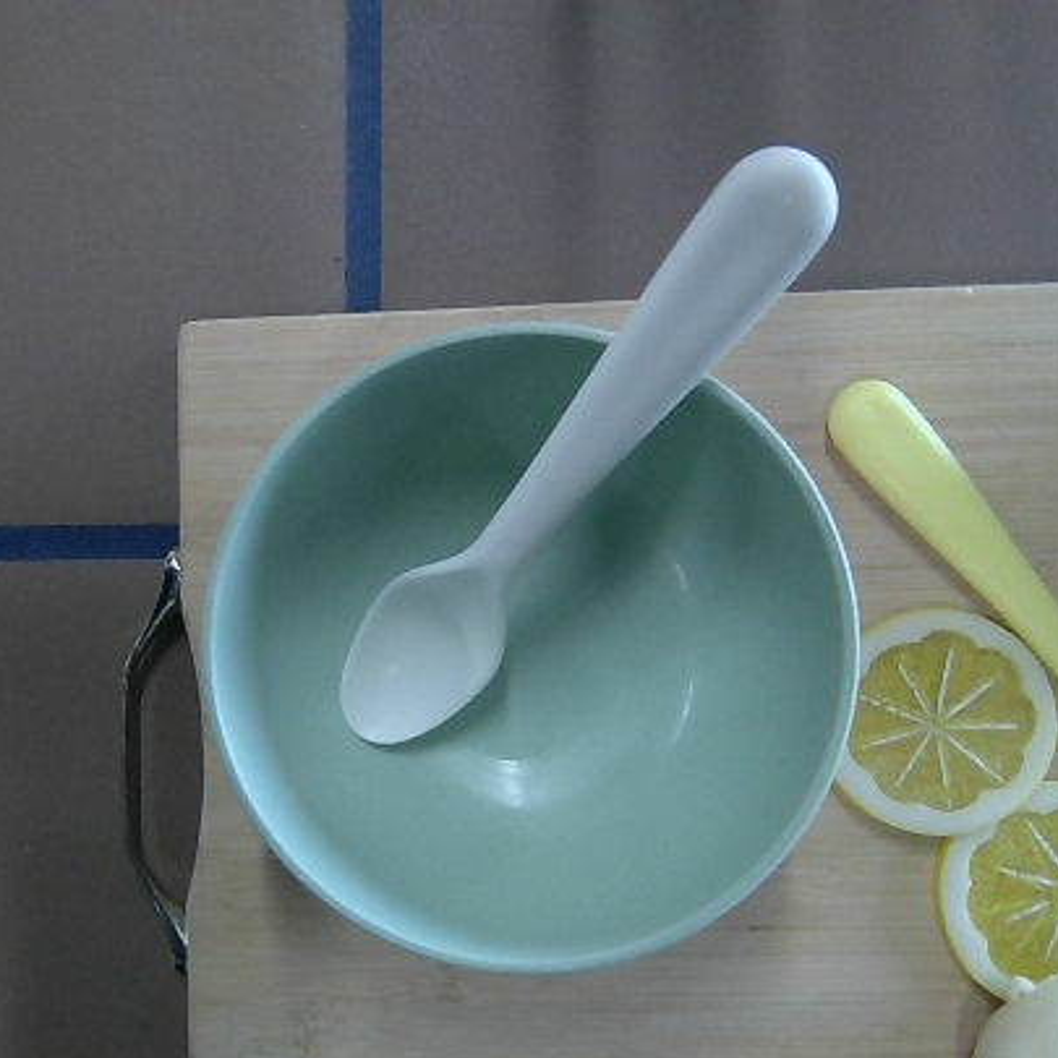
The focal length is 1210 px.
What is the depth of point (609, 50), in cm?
34.0
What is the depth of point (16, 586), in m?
0.35
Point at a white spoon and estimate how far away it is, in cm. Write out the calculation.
Pixel: (599, 432)
Opposite edges: (360, 734), (806, 151)
Size in pixels = √((806 − 360)² + (734 − 151)²) = 734 px
Physical size ≈ 16.1 cm
Depth = focal length × physical size ÷ size in pixels = 1210 × 16.1 ÷ 734 = 26.5 cm
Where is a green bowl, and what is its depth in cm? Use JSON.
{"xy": [573, 785], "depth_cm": 29.9}
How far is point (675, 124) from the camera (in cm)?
33.8
